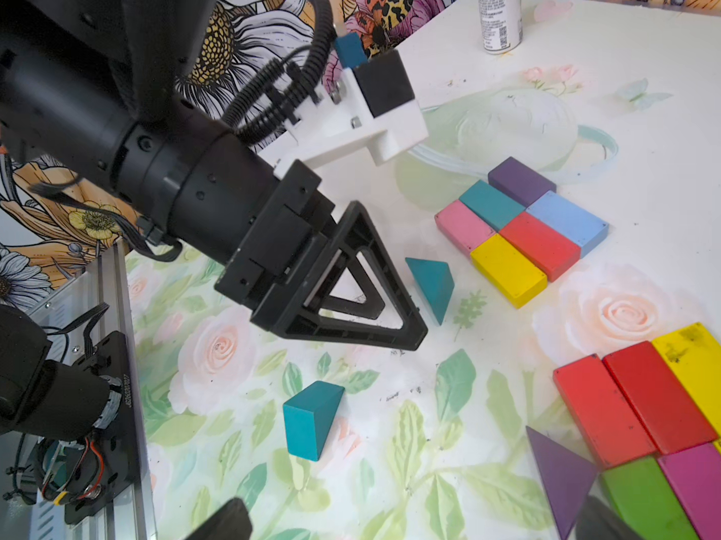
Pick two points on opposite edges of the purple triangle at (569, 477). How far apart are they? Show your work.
Physical span ≈ 2.9 cm
Opposite edges: (543, 486), (597, 469)
Span in pixels = sqrt((597 - 543)^2 + (486 - 469)^2) = 57 px
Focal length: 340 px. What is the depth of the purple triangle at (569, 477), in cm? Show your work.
Depth = focal length * physical span / span in pixels = 340 * 2.9 / 57 = 17.3 cm
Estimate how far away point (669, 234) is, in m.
0.258
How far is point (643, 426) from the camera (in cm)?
19.5
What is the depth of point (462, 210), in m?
0.314
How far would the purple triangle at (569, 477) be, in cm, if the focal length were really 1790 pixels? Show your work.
Depth = focal length * physical span / span in pixels = 1790 * 2.9 / 57 = 91.1 cm
